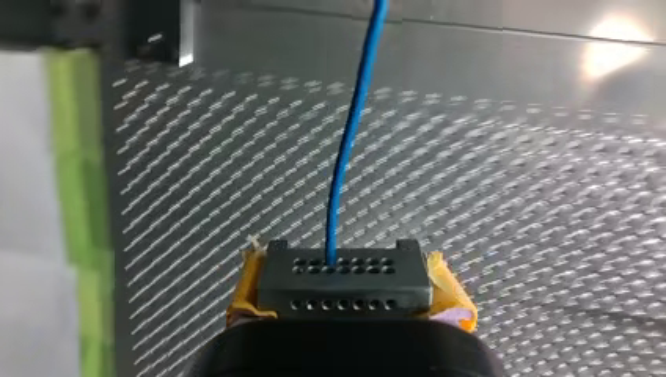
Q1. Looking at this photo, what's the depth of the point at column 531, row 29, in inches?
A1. Maybe 14.0 inches.

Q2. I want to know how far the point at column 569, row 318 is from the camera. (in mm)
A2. Around 438 millimetres.

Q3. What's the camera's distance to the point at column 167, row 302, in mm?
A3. The depth is 499 millimetres.

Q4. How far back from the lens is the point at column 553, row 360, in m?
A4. I'd estimate 0.457 metres.

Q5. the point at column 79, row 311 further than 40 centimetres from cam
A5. Yes.

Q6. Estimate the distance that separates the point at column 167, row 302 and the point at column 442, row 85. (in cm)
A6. They're about 35.0 centimetres apart.

